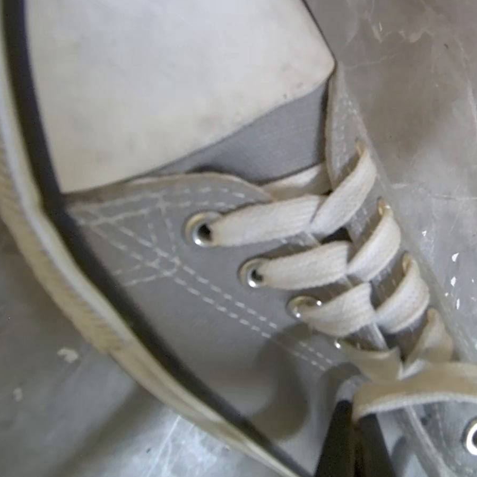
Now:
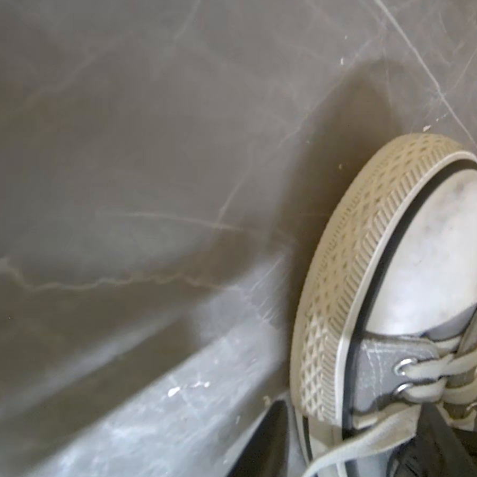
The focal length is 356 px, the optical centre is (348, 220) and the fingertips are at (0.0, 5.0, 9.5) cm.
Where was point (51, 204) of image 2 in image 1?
out of view
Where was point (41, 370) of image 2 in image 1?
out of view
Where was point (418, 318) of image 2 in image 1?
[148, 141]
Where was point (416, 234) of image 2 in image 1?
out of view
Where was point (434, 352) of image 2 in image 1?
[249, 193]
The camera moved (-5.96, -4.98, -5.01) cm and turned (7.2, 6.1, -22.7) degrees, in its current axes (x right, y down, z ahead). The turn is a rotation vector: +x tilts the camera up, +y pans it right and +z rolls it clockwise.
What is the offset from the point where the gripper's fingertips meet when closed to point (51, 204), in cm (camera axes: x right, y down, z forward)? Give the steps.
Match in image 1: out of view, so can't triangulate
Estimated depth: about 7.7 cm
Right of the camera = (x - centre x) * depth / focal length = (51 - 348) * 7.7 / 356 = -6.4 cm
Down from the camera = (y - centre y) * depth / focal length = (204 - 220) * 7.7 / 356 = -0.3 cm
Offset = (right, down, depth) - fingertips = (-6.4, -0.3, 7.7) - (0.0, 5.0, 9.5) = (-6.4, -5.3, -1.8) cm
Would the fingertips close on that exact spot? no
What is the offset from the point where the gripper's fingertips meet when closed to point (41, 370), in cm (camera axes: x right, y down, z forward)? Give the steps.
Match in image 1: out of view, so can't triangulate
Estimated depth: about 8.0 cm
Right of the camera: about -6.9 cm
Down from the camera: about 3.2 cm
Offset = (right, down, depth) - fingertips = (-6.9, 3.2, 8.0) - (0.0, 5.0, 9.5) = (-6.9, -1.8, -1.5) cm
Would the fingertips close on that exact spot? no
